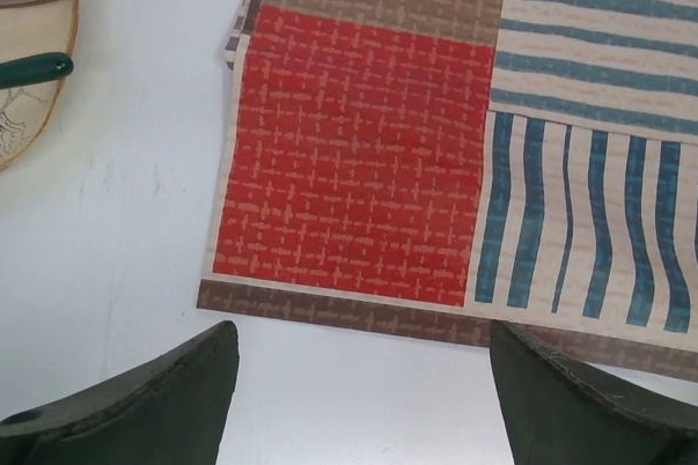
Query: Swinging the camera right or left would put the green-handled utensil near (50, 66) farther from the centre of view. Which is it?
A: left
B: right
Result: B
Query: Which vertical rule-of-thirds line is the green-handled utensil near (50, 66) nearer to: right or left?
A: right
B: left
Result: B
